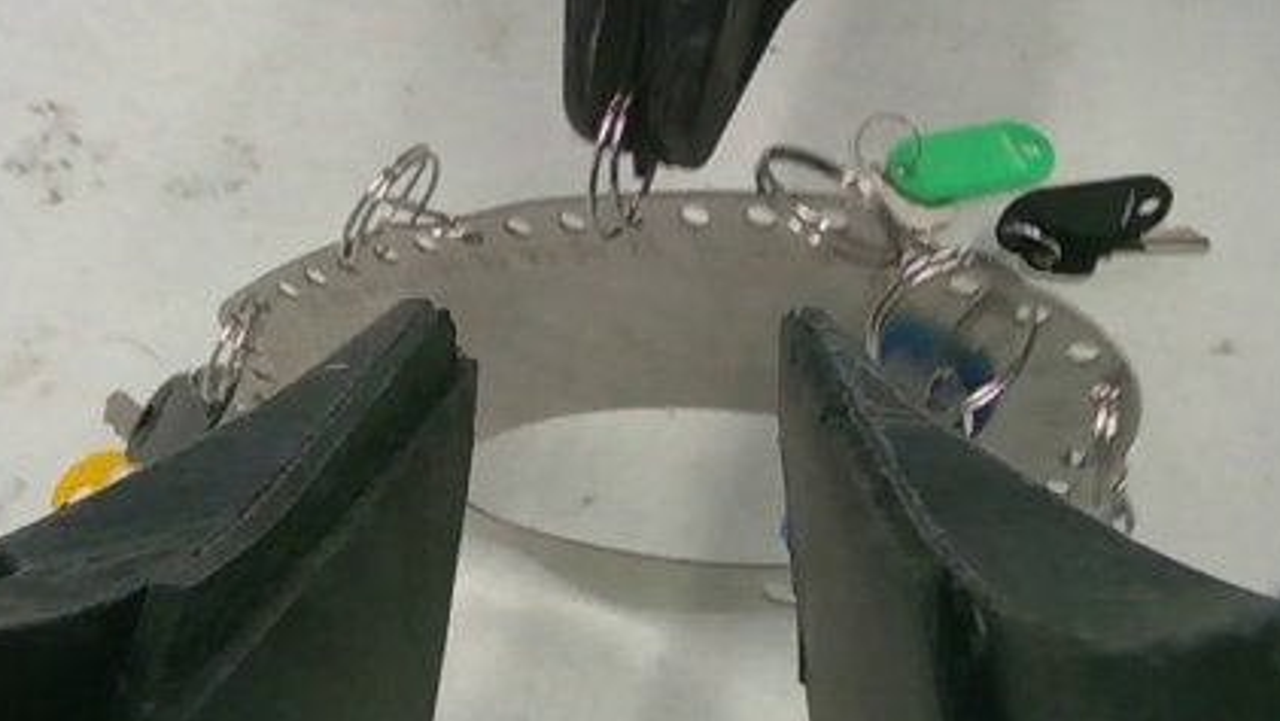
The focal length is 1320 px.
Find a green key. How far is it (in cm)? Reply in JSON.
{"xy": [968, 156], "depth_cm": 36.5}
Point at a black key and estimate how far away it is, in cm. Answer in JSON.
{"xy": [1080, 220], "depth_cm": 34.0}
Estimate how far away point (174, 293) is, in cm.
33.2
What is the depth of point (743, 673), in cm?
27.7
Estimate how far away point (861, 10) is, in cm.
40.5
